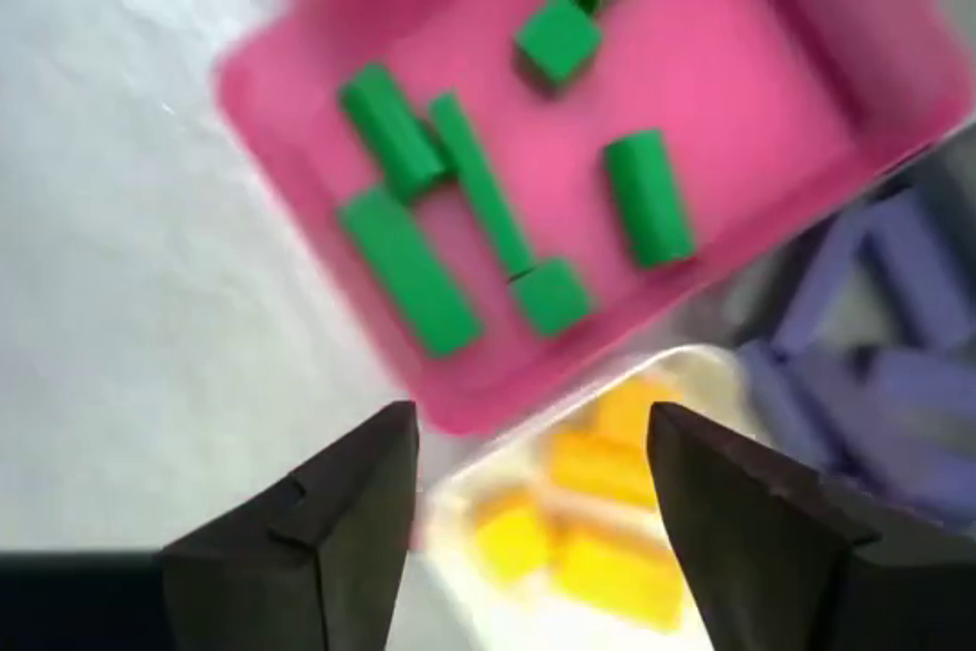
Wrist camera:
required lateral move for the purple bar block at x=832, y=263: right
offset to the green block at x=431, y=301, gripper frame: 0.034 m left, 0.033 m down, 0.175 m forward
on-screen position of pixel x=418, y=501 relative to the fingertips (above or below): below
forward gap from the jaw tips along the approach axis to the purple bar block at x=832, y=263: 0.170 m
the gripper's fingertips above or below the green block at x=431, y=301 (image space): below
